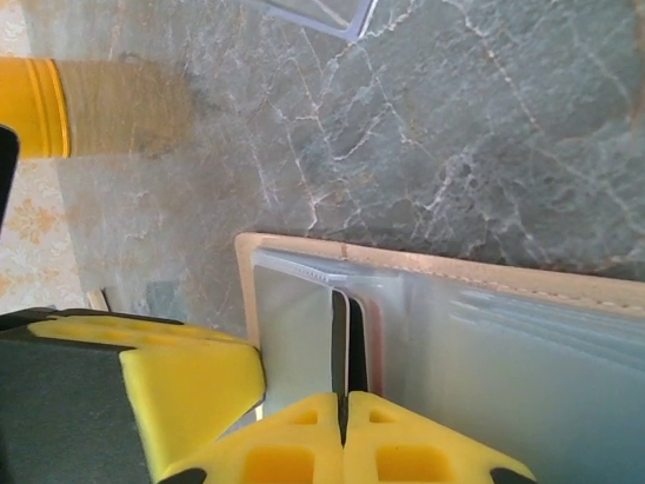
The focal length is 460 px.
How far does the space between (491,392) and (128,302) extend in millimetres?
316

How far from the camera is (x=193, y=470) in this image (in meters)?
0.06

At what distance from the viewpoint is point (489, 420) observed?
80mm

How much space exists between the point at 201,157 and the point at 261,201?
0.05m

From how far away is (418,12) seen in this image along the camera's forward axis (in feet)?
0.27

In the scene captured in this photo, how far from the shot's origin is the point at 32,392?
0.11m

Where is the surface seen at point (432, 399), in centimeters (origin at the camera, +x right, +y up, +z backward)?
(2.2, -3.1, -9.0)

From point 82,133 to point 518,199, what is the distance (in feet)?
1.27

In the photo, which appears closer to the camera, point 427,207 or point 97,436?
point 427,207

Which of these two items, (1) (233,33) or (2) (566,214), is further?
(1) (233,33)

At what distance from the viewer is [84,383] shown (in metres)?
0.11

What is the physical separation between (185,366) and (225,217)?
0.06 metres

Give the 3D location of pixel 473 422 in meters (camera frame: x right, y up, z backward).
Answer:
(0.028, -0.033, -0.083)

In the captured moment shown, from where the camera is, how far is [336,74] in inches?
4.06

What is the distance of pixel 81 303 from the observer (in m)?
0.61

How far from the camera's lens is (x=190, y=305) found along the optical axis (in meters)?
0.22

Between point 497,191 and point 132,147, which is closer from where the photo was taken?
point 497,191

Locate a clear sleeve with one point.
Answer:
[300, 319]
